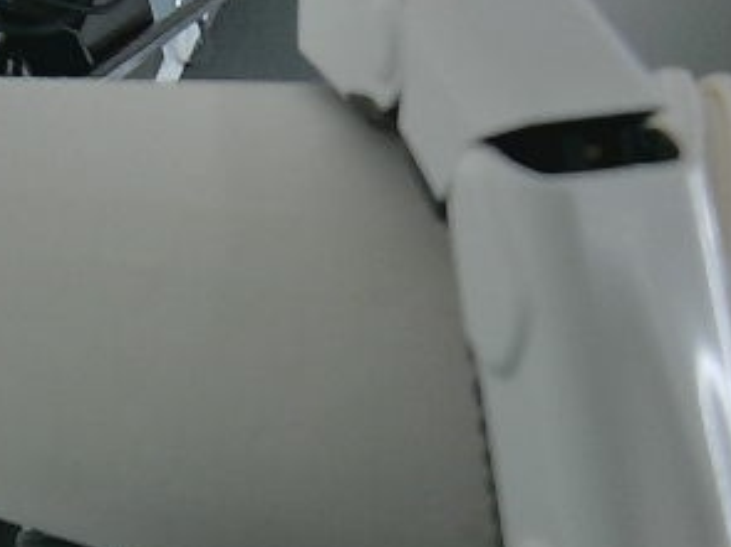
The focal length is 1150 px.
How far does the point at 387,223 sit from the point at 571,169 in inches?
1.24

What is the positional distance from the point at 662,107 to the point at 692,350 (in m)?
0.02

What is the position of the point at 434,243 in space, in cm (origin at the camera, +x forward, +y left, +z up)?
(11.2, -0.6, 0.3)

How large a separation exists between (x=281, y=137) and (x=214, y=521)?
41 mm

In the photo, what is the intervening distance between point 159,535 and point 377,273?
0.129 ft

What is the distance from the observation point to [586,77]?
8.8 cm

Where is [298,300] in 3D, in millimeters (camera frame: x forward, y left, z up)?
(112, 7, -3)

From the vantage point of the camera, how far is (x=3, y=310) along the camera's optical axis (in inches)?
4.65

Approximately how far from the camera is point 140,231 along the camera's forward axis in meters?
0.12

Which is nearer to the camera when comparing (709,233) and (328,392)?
(709,233)

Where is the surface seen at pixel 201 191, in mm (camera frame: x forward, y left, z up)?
(117, 17, 8)

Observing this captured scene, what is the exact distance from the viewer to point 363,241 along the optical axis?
0.11 meters

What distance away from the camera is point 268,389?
11.2 centimetres

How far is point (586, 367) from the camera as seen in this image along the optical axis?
0.08m

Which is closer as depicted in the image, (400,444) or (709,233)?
(709,233)

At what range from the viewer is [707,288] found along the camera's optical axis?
80mm

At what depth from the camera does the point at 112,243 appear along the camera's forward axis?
11.7 cm

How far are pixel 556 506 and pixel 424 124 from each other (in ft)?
0.11

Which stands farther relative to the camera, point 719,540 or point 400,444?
point 400,444

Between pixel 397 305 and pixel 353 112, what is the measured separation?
21mm

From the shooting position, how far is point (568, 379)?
0.255ft
